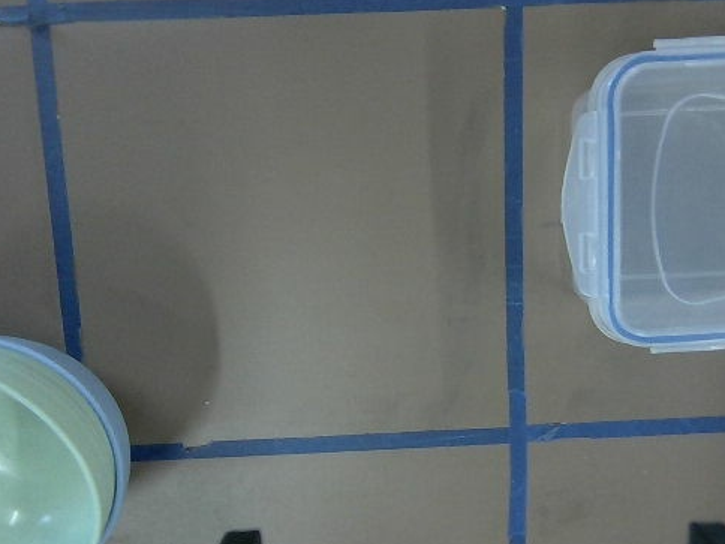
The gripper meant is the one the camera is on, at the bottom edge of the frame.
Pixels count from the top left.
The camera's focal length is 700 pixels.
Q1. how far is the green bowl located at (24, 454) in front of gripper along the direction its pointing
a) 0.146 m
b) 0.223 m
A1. b

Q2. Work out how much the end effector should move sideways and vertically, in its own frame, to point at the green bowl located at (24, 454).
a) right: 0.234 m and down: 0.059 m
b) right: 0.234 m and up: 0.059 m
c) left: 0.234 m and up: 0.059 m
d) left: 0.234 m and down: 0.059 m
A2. d

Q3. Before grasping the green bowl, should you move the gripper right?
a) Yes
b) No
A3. b

